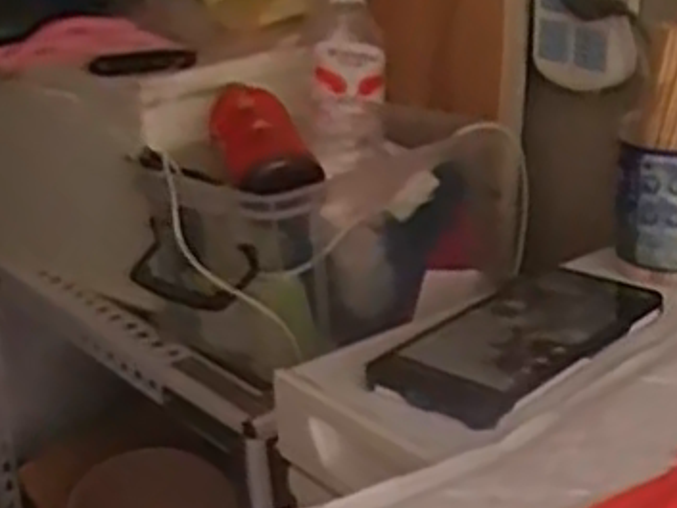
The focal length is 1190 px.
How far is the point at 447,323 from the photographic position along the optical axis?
0.632 meters

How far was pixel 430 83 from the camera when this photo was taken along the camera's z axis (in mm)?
1053

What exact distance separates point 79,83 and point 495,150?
14.17 inches

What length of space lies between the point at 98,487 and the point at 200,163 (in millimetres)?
449

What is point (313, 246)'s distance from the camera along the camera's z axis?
84.5 centimetres

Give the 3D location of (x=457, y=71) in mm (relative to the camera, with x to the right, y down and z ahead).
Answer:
(106, -162, 1054)

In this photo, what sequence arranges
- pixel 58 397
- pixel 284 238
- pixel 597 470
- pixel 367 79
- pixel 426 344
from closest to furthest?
pixel 597 470 < pixel 426 344 < pixel 284 238 < pixel 367 79 < pixel 58 397

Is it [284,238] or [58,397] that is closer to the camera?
[284,238]

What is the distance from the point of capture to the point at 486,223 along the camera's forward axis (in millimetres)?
1005

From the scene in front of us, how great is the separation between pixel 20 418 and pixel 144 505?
0.243m

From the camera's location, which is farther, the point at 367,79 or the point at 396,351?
the point at 367,79

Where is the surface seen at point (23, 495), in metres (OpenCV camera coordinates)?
(-0.352, 0.271, 1.355)

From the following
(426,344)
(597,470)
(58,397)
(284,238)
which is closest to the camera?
(597,470)

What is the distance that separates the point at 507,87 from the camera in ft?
3.329

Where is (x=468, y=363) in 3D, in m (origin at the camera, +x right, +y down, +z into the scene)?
(0.065, 0.054, 0.586)

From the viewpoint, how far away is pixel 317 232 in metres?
0.846

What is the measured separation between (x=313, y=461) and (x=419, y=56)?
531 millimetres

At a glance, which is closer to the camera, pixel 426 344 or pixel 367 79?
pixel 426 344

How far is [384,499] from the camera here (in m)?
0.464

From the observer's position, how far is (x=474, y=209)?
0.992 meters

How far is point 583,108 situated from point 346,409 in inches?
21.41

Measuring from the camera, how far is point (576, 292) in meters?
0.633

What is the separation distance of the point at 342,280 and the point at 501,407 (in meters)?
0.335
